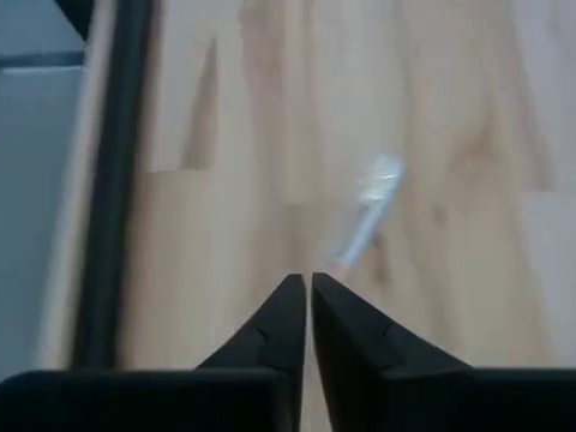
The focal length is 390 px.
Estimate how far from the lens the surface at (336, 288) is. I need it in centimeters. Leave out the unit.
9.4

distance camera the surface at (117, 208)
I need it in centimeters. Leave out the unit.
22.7

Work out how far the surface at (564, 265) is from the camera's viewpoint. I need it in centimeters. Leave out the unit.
20.9

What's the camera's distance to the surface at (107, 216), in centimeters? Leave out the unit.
22.4

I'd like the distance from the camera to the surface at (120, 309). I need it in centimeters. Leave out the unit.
21.6

